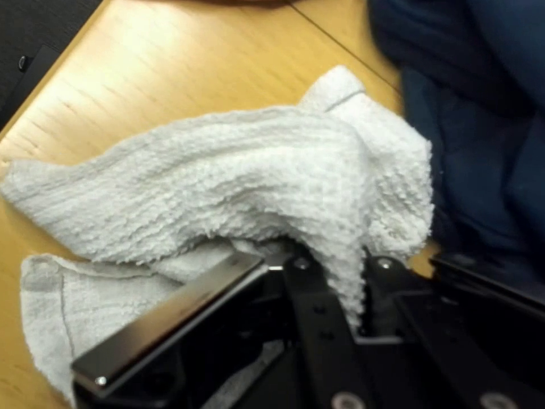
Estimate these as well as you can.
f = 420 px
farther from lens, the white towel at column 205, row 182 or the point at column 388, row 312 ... The white towel at column 205, row 182
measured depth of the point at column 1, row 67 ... 80.0 centimeters
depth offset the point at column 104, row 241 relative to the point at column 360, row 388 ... 6.7 centimeters
